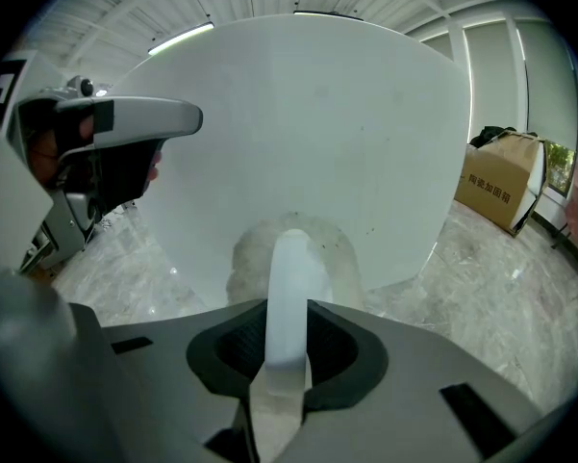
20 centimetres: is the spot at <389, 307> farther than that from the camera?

Yes.

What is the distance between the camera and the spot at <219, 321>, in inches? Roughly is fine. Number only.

3

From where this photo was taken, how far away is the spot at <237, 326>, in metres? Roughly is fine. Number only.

0.08

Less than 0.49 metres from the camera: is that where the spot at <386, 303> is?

Yes.

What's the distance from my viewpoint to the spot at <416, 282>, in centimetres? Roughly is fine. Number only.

33

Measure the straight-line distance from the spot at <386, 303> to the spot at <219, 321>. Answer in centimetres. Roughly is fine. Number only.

41

